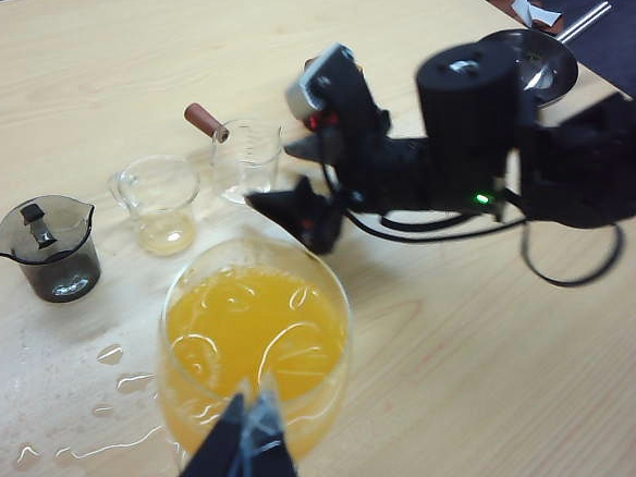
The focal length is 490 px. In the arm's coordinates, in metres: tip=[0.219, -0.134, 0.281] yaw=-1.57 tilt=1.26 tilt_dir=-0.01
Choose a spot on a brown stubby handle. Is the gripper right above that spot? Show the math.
Brown stubby handle: at (196, 114)
Spot straight below the gripper: below the image
Offset right in the image ≈ -0.079 m
Offset up in the image ≈ 0.343 m
Image right, in the arm's axes = (cos(yaw), sin(yaw)) = (cos(-1.57), sin(-1.57)) = (0.001, -1.000)
Image up, in the arm's axes = (-sin(yaw), cos(yaw)) = (1.000, 0.001)
Move = offset right * image right + offset up * image up = -0.079 * (0.001, -1.000) + 0.343 * (1.000, 0.001) = (0.343, 0.079) m
Goal = tip + move = (0.219, -0.134) + (0.343, 0.079) = (0.562, -0.055) m
Distance to move = sqrt(0.343^2 + 0.079^2) = 0.352 m
Lined up (within 0.02 m)? 0.352 >= 0.02, so no
